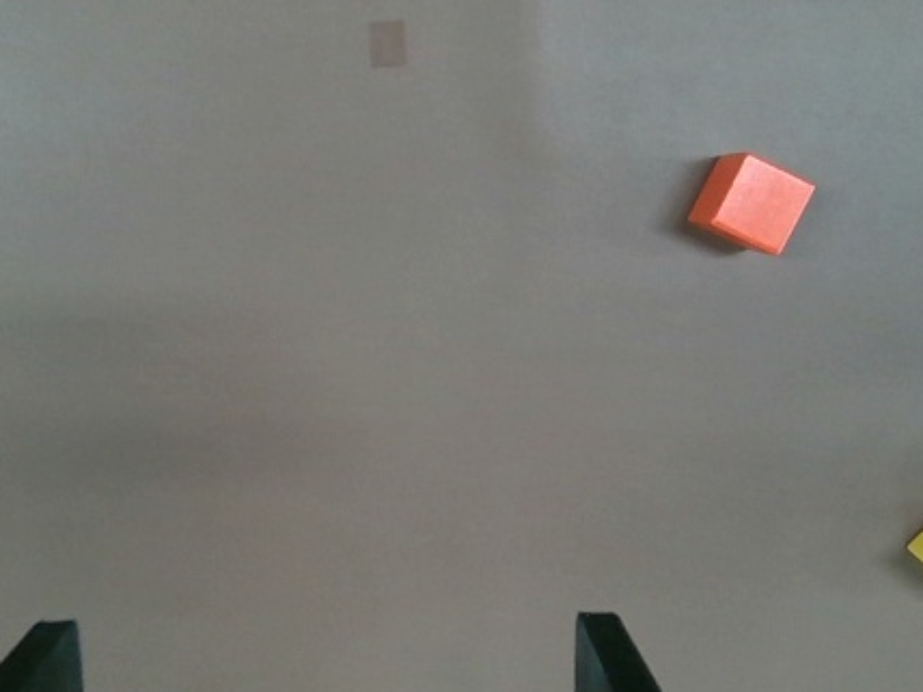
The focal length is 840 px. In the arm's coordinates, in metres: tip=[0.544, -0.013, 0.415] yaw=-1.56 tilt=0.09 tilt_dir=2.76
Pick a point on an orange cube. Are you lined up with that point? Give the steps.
Orange cube: pixel (751, 203)
Where the gripper would land: (392, 300)
Offset right in the picture ≈ 0.227 m
Offset up in the picture ≈ 0.065 m
Picture right, in the arm's axes = (cos(yaw), sin(yaw)) = (cos(-1.56), sin(-1.56)) = (0.011, -1.000)
Picture up, in the arm's axes = (-sin(yaw), cos(yaw)) = (1.000, 0.011)
Move = offset right × picture right + offset up × picture up = 0.227 × (0.011, -1.000) + 0.065 × (1.000, 0.011) = (0.067, -0.226) m
Target = tip + move = (0.544, -0.013) + (0.067, -0.226) = (0.611, -0.239) m
Length of the move = √(0.067² + (-0.226)²) = 0.236 m
Lined up (within 0.02 m)? 0.236 ≥ 0.02, so no
